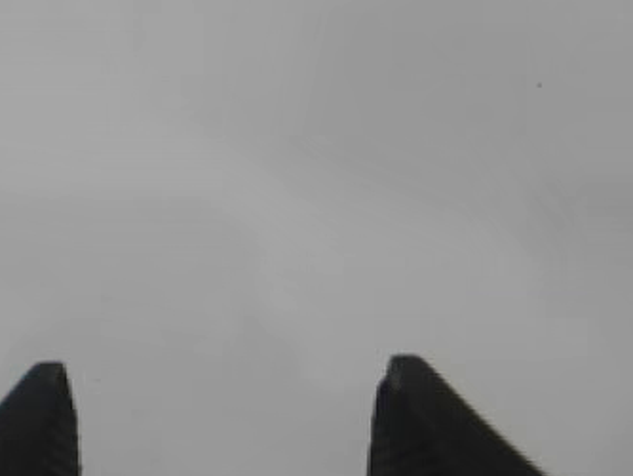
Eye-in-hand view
Input: What is the distance between the camera and the surface at (459, 366)?
1. 80 mm
2. 41 mm
3. 301 mm
4. 155 mm
Output: 3.
Input: In terms of depth, which comes first from the camera: the surface at (268, 343) or the surface at (0, 423)?
1. the surface at (0, 423)
2. the surface at (268, 343)
Output: 1.
Input: What distance is the surface at (318, 46) from the camera at?
1. 98 mm
2. 165 mm
3. 467 mm
4. 277 mm
Output: 4.
Input: Along the viewing direction, how far away is the surface at (491, 56)?
1. 274 mm
2. 144 mm
Output: 1.
Input: Say the depth of the surface at (504, 229).
1. 288 mm
2. 471 mm
3. 770 mm
Output: 1.
Input: I'd like the distance from the camera to the surface at (561, 416).
1. 457 mm
2. 303 mm
Output: 2.
